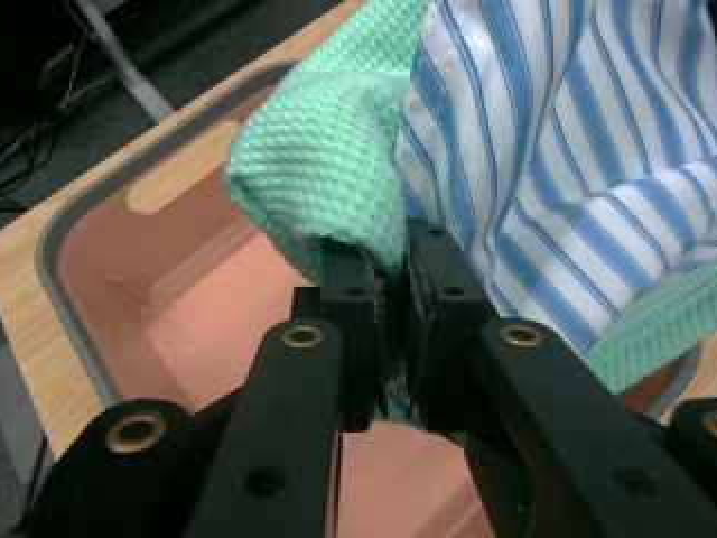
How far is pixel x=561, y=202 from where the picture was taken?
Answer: 11.1 cm
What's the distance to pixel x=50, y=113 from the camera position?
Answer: 139.5 cm
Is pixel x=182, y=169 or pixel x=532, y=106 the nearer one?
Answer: pixel x=532, y=106
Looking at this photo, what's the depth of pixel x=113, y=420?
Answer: 6.0 cm
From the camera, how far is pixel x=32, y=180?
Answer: 147.1 cm
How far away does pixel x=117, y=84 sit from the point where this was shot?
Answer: 164.9 cm
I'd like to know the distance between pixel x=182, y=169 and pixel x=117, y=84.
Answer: 164.1 cm
